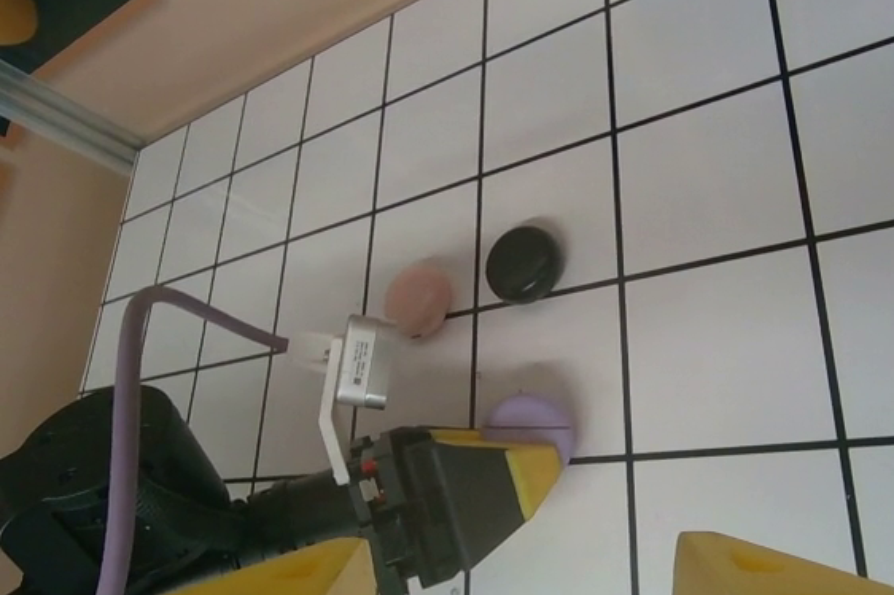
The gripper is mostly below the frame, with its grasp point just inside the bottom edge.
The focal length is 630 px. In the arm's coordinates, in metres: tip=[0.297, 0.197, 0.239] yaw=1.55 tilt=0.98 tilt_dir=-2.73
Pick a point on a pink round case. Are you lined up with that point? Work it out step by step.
Pink round case: pixel (422, 295)
Going straight down, the gripper lands at: (795, 581)
Gap right in the image ~ -0.195 m
Gap up in the image ~ 0.180 m
Image right, in the arm's axes = (cos(yaw), sin(yaw)) = (cos(1.55), sin(1.55)) = (0.021, 1.000)
Image up, in the arm's axes = (-sin(yaw), cos(yaw)) = (-1.000, 0.021)
Move = gap right * image right + gap up * image up = -0.195 * (0.021, 1.000) + 0.180 * (-1.000, 0.021) = (-0.184, -0.191) m
Target = tip + move = (0.297, 0.197) + (-0.184, -0.191) = (0.113, 0.006) m
Distance to move = sqrt((-0.184)**2 + (-0.191)**2) = 0.265 m
Lined up (within 0.02 m)? 0.265 >= 0.02, so no
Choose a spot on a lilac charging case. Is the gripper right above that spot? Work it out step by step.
Lilac charging case: pixel (530, 419)
Going straight down, the gripper lands at: (795, 581)
Gap right in the image ~ -0.113 m
Gap up in the image ~ 0.083 m
Image right, in the arm's axes = (cos(yaw), sin(yaw)) = (cos(1.55), sin(1.55)) = (0.021, 1.000)
Image up, in the arm's axes = (-sin(yaw), cos(yaw)) = (-1.000, 0.021)
Move = gap right * image right + gap up * image up = -0.113 * (0.021, 1.000) + 0.083 * (-1.000, 0.021) = (-0.085, -0.111) m
Target = tip + move = (0.297, 0.197) + (-0.085, -0.111) = (0.212, 0.086) m
Distance to move = sqrt((-0.085)**2 + (-0.111)**2) = 0.140 m
Lined up (within 0.02 m)? 0.140 >= 0.02, so no
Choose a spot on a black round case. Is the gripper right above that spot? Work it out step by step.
Black round case: pixel (527, 261)
Going straight down, the gripper lands at: (795, 581)
Gap right in the image ~ -0.114 m
Gap up in the image ~ 0.179 m
Image right, in the arm's axes = (cos(yaw), sin(yaw)) = (cos(1.55), sin(1.55)) = (0.021, 1.000)
Image up, in the arm's axes = (-sin(yaw), cos(yaw)) = (-1.000, 0.021)
Move = gap right * image right + gap up * image up = -0.114 * (0.021, 1.000) + 0.179 * (-1.000, 0.021) = (-0.181, -0.110) m
Target = tip + move = (0.297, 0.197) + (-0.181, -0.110) = (0.116, 0.087) m
Distance to move = sqrt((-0.181)**2 + (-0.110)**2) = 0.212 m
Lined up (within 0.02 m)? 0.212 >= 0.02, so no
